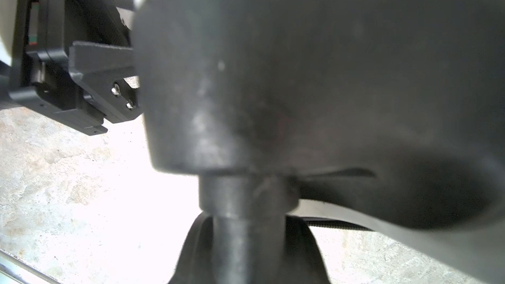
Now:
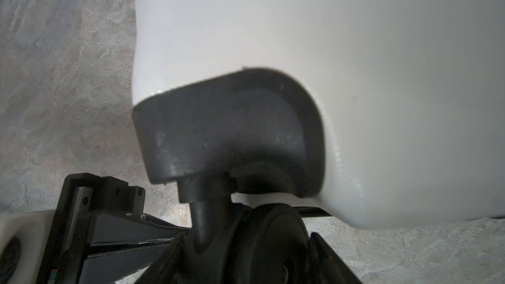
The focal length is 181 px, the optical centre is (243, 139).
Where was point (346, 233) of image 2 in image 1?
[334, 246]
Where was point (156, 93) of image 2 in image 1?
moved
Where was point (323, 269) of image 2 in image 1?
on the gripper
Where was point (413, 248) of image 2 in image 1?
[392, 263]
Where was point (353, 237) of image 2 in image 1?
[340, 250]
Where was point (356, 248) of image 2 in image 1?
[341, 260]
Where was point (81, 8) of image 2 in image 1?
out of view
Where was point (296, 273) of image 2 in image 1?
moved
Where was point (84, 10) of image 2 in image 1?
out of view
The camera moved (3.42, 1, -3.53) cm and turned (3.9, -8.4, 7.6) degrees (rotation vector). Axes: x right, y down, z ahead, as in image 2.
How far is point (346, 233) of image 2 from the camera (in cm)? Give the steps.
In image 1: (334, 246)
Lens distortion: small, but non-square pixels can throw off triangulation
Depth by eye ≈ 25.5 cm
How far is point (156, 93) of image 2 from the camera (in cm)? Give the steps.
In image 1: it moved, so can't triangulate
Depth by eye ≈ 6.0 cm
